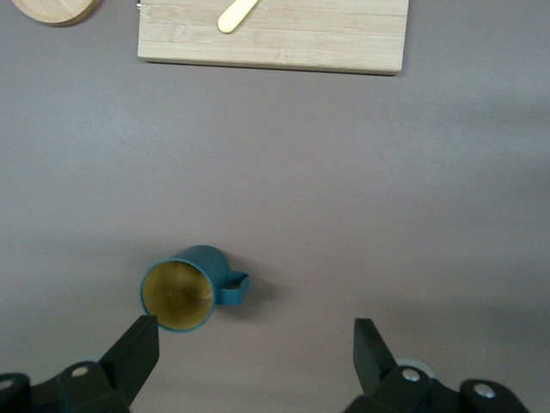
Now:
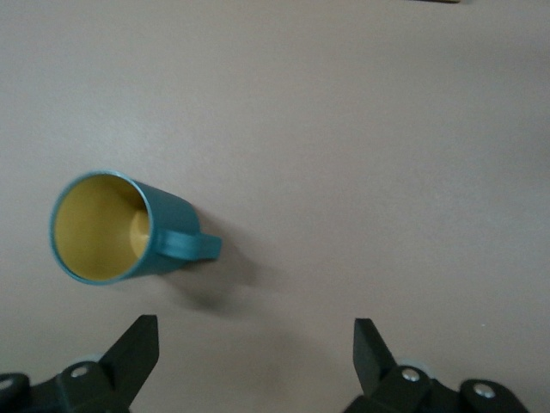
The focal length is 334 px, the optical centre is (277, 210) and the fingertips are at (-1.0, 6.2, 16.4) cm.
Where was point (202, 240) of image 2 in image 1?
[242, 288]
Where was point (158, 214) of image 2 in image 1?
[212, 279]
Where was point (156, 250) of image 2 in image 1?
[217, 303]
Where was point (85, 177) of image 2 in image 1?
[157, 264]
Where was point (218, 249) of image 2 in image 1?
[248, 283]
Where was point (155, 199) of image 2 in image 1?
[206, 266]
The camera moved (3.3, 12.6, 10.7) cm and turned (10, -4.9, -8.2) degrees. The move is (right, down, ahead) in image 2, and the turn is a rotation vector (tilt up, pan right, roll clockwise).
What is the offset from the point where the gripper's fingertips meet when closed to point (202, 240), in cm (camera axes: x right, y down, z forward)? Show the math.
In image 1: (242, 288)
Lens distortion: small
Corrected for the turn = (242, 288) rotated by (-10, 4.9, 8.2) degrees = (254, 348)
Disparity in y = 348 - 240 = 108 px
Pixels from centre = 348 - 210 = 138 px
Depth = (focal length · move down - pixels from centre · move ahead) / disparity = (334 · 12.6 - 138 · 10.7) / 108 = (4208.4 - 1476.6) / 108 = 2731.8 / 108 = 25.3 cm
Right of the camera = (x - centre x) · depth / focal length = (202 - 277) · 25.3 / 334 = -5.7 cm
Down from the camera = (y - centre y) · depth / focal length = (240 - 210) · 25.3 / 334 = 2.3 cm
Offset = (right, down, depth) - fingertips = (-5.7, 2.3, 25.3) - (-1.0, 6.2, 16.4) = (-4.7, -3.9, 8.9) cm
Would closing now pinch that exact spot? no
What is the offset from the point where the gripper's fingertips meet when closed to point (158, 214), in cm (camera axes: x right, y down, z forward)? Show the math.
In image 1: (212, 279)
Lens distortion: small
Corrected for the turn = (212, 279) rotated by (-10, 4.9, 8.2) degrees = (225, 332)
Disparity in y = 332 - 214 = 118 px
Pixels from centre = 332 - 210 = 122 px
Depth = (focal length · move down - pixels from centre · move ahead) / disparity = (334 · 12.6 - 122 · 10.7) / 118 = (4208.4 - 1305.4) / 118 = 2903 / 118 = 24.6 cm
Right of the camera = (x - centre x) · depth / focal length = (158 - 277) · 24.6 / 334 = -8.8 cm
Down from the camera = (y - centre y) · depth / focal length = (214 - 210) · 24.6 / 334 = 0.3 cm
Offset = (right, down, depth) - fingertips = (-8.8, 0.3, 24.6) - (-1.0, 6.2, 16.4) = (-7.8, -5.9, 8.2) cm
Would closing now pinch that exact spot? no
